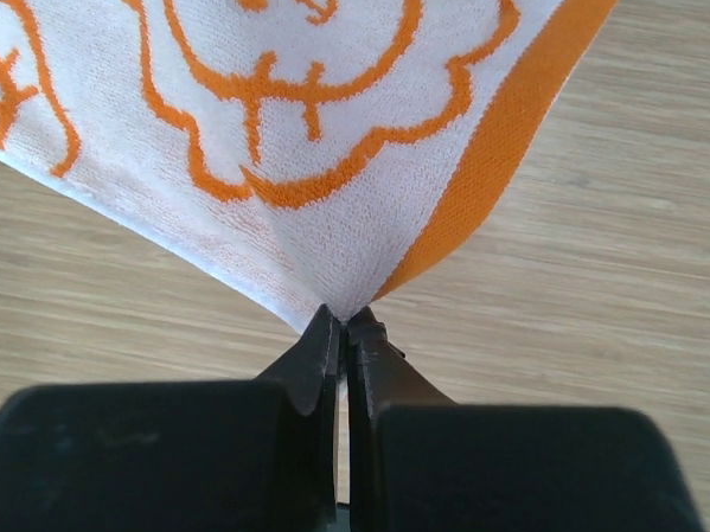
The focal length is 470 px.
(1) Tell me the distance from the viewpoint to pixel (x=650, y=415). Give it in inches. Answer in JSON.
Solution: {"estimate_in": 10.6}
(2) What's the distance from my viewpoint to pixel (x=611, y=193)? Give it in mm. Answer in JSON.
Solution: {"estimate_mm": 217}
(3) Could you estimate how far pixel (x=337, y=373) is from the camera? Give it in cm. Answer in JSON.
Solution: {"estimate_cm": 9.0}
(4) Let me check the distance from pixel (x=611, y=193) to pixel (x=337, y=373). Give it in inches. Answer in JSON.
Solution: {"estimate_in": 7.3}
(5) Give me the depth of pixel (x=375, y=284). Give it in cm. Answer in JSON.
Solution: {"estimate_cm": 15.7}
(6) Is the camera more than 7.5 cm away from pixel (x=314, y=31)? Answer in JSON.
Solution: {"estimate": true}
